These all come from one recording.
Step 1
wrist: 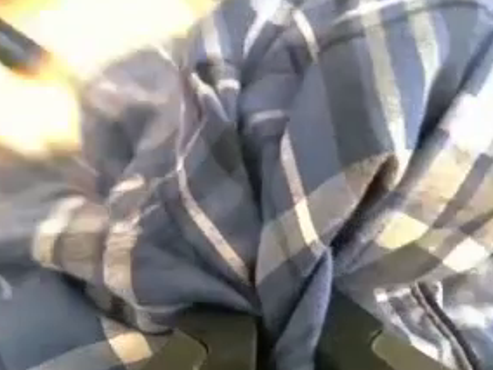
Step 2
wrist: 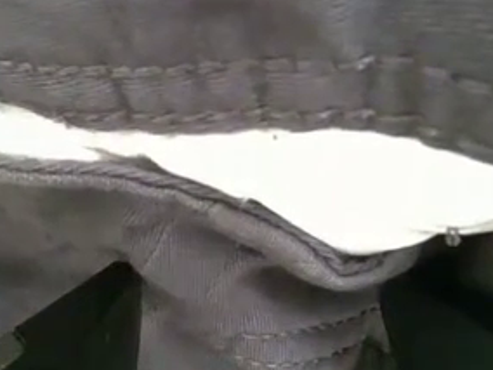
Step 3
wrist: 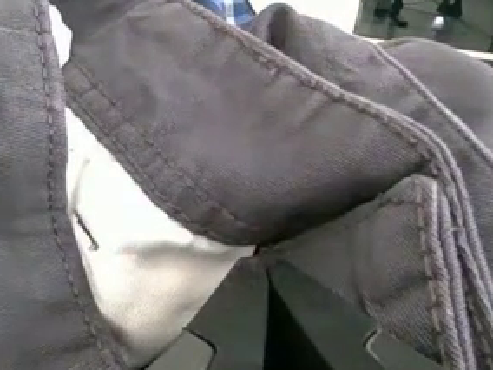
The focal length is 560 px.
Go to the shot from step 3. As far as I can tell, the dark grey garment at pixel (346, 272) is 10.4 centimetres from the camera.
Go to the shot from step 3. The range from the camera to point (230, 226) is 11.1 centimetres.
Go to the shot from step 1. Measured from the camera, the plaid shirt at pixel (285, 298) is 8.6 centimetres away.
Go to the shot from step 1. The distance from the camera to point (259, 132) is 10.0 centimetres.
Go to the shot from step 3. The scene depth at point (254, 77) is 11.2 centimetres.
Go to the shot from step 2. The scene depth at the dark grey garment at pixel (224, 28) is 6.0 centimetres.
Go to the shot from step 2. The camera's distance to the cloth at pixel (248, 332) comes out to 9.6 centimetres.
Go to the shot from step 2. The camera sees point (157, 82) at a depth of 6.7 centimetres.
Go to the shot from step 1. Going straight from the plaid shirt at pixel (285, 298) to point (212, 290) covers 1.1 centimetres.
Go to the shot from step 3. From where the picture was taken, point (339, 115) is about 10.6 centimetres away.
